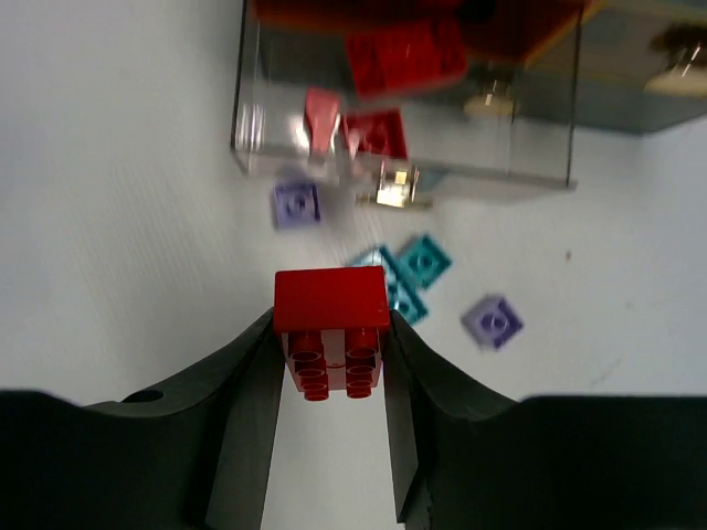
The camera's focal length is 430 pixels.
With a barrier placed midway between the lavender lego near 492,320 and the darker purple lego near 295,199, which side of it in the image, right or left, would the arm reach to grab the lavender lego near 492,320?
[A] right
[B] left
A
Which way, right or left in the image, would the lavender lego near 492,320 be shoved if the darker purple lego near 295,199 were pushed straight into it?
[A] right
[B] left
A
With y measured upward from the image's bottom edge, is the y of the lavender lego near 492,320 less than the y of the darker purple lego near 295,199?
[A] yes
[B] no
A
